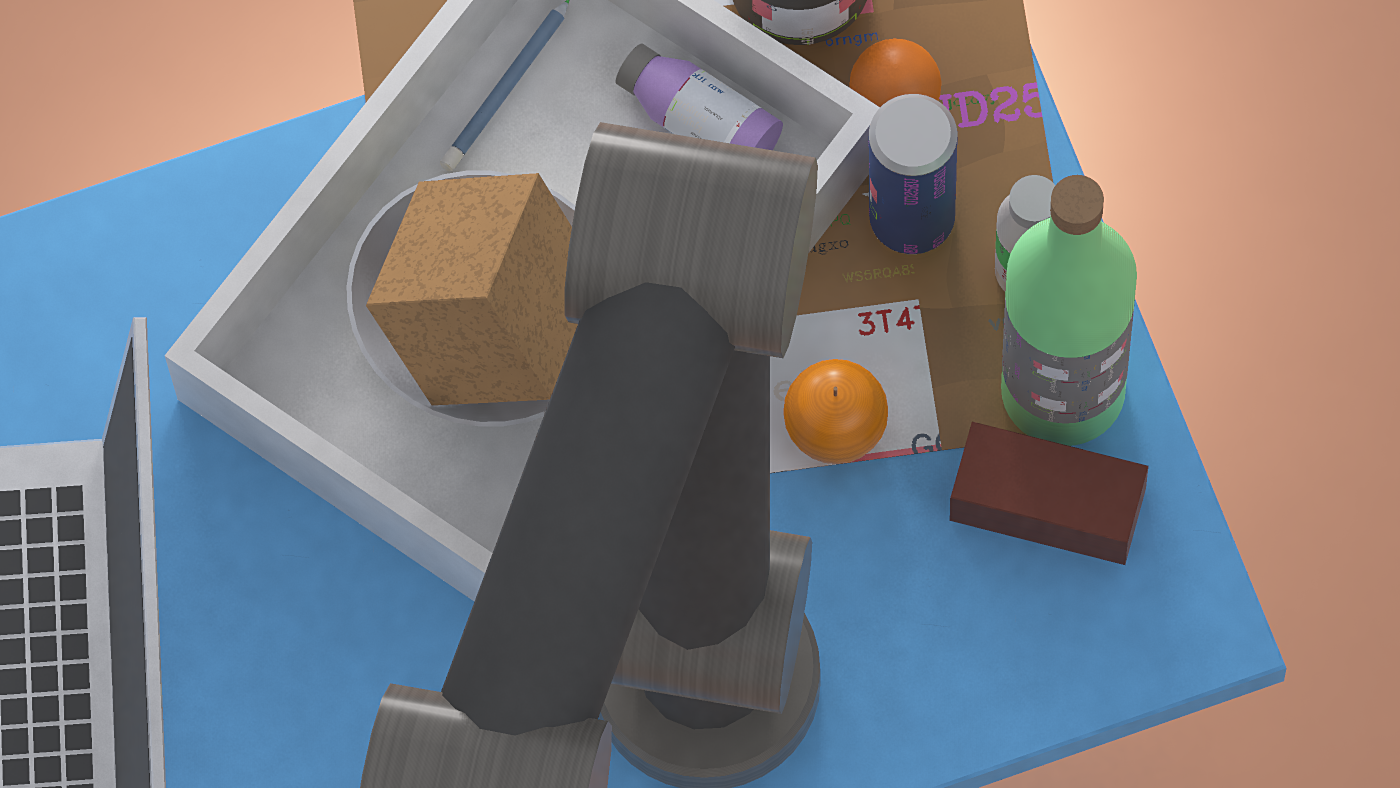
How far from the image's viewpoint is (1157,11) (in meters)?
4.842

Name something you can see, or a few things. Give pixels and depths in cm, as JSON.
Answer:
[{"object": "ball", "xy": [895, 72], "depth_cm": 386.0}]

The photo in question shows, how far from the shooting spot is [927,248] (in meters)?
3.868

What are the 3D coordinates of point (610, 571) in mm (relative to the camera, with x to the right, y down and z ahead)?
(-45, 90, 3176)

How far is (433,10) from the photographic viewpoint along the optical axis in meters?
3.945

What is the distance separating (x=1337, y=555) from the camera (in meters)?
4.682

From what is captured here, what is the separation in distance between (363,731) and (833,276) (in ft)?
1.334

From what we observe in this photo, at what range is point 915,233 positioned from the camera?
3.841 metres

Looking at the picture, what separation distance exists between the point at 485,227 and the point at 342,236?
197 millimetres

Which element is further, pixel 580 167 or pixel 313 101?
pixel 313 101

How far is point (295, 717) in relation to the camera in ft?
12.413

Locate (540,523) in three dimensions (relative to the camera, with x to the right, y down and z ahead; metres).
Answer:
(-0.081, 0.065, 3.179)

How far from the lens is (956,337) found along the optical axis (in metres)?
3.857

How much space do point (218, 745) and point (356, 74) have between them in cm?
115.7

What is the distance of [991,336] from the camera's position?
3857 mm

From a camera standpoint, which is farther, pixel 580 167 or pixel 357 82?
pixel 357 82

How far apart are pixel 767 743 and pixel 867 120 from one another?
0.391 m
